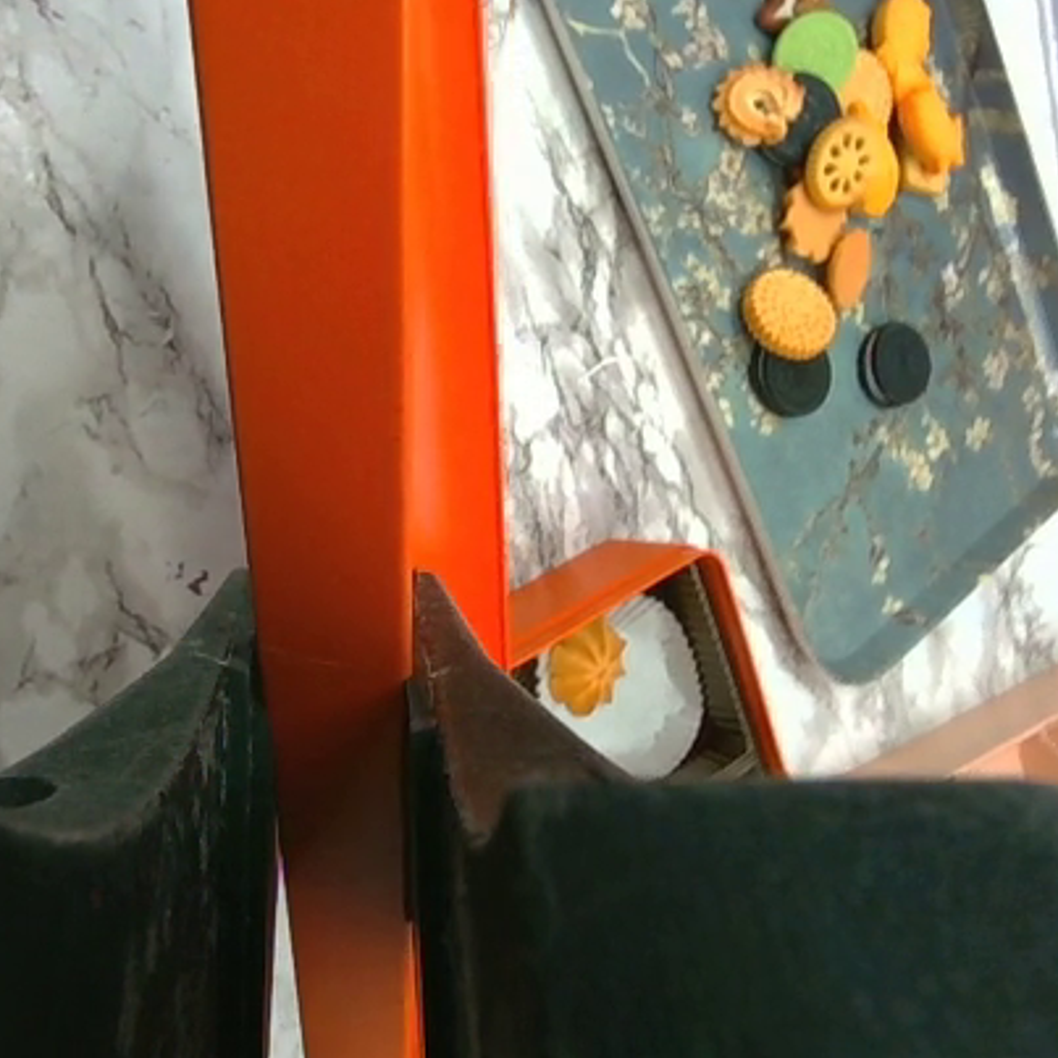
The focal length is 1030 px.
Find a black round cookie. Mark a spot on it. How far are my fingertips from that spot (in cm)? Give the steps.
Where the fingertips would meet: pixel (351, 591), depth ~ 14.9 cm
Black round cookie: pixel (893, 368), depth ~ 55.6 cm
Forward = object depth - fingertip depth = 55.6 - 14.9 = 40.7 cm
Right of the fingertips ~ 27.9 cm
Down from the fingertips ~ -6.7 cm
Total distance = sqrt(forward**2 + right**2 + down**2) = sqrt(40.7**2 + 27.9**2 + (-6.7)**2) = 49.8 cm
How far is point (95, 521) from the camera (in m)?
0.379
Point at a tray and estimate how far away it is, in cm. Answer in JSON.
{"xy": [888, 507], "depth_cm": 57.0}
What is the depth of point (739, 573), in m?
0.525
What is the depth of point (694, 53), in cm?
51.0
